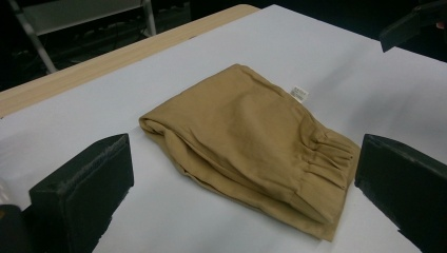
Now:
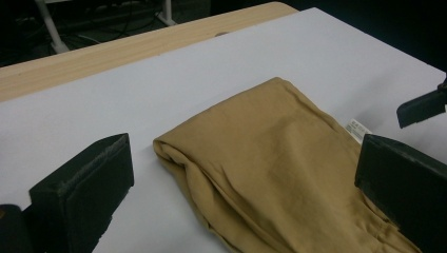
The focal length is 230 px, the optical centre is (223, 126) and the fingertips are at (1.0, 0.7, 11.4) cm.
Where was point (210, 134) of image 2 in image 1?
[181, 109]
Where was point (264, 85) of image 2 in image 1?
[225, 71]
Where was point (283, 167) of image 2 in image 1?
[237, 124]
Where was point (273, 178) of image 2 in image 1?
[231, 134]
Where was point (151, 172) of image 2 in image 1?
[140, 143]
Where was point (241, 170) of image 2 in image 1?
[207, 131]
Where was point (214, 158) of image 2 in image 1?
[184, 123]
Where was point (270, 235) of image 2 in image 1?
[228, 170]
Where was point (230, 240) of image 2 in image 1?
[200, 178]
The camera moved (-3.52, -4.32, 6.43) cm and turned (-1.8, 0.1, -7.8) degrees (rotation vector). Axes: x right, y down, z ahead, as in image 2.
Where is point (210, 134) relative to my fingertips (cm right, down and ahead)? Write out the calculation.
Match in image 1: (181, 109)
Lens distortion: small
Without the rotation = (181, 109) rotated by (1.8, -0.1, 7.8) degrees = (184, 96)
Disparity in y = 96 − 134 = -38 px
Pixels from centre = 96 − 126 = -30 px
Depth = (focal length × move down − pixels from centre × move ahead) / disparity = (230 × (-4.32) − (-30) × 6.43) / (-38) = (-993.6 − (-192.9)) / (-38) = -800.7 / (-38) = 21.1 cm
Right of the camera = (x − centre x) × depth / focal length = (210 − 223) × 21.1 / 230 = -1.2 cm
Down from the camera = (y − centre y) × depth / focal length = (134 − 126) × 21.1 / 230 = 0.7 cm
Offset = (right, down, depth) − fingertips = (-1.2, 0.7, 21.1) − (1.0, 0.7, 11.4) = (-2.2, 0.0, 9.7) cm
Would closing now pinch that exact spot? no
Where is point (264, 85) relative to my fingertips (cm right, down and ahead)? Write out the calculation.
Match in image 1: (225, 71)
Lens distortion: small
Without the rotation = (225, 71) rotated by (1.8, -0.1, 7.8) degrees = (233, 64)
Disparity in x = 233 − 264 = -31 px
Pixels from centre = 233 − 223 = 10 px
Depth = (focal length × move right − pixels from centre × move ahead) / disparity = (230 × (-3.52) − 10 × 6.43) / (-31) = (-809.6 − 64.3) / (-31) = -873.9 / (-31) = 28.2 cm
Right of the camera = (x − centre x) × depth / focal length = (264 − 223) × 28.2 / 230 = 5.0 cm
Down from the camera = (y − centre y) × depth / focal length = (85 − 126) × 28.2 / 230 = -5.0 cm
Offset = (right, down, depth) − fingertips = (5.0, -5.0, 28.2) − (1.0, 0.7, 11.4) = (4.0, -5.7, 16.8) cm
Would closing now pinch that exact spot? no
